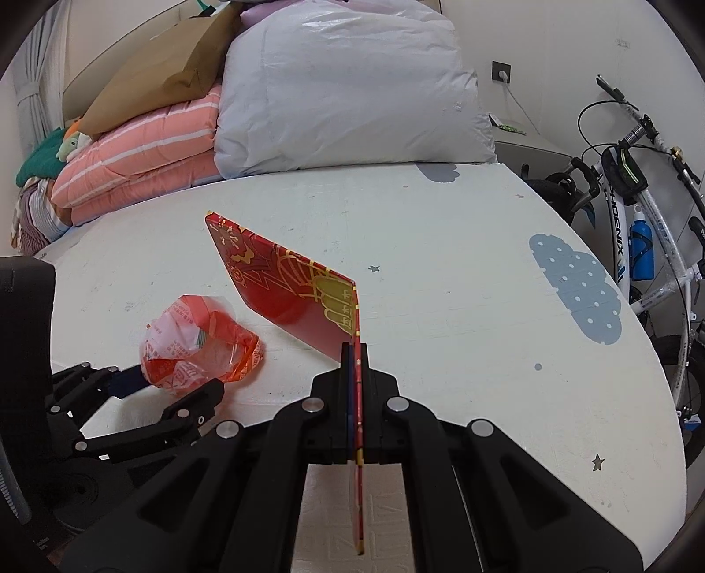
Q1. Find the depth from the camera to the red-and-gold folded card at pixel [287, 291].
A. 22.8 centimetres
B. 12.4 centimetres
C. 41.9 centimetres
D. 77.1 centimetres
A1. B. 12.4 centimetres

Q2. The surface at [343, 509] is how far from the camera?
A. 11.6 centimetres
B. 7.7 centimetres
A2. A. 11.6 centimetres

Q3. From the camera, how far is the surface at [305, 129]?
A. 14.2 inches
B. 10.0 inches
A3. A. 14.2 inches

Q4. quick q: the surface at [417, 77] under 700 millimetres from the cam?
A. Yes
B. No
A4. A. Yes

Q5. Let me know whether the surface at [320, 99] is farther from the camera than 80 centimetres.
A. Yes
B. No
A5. B. No

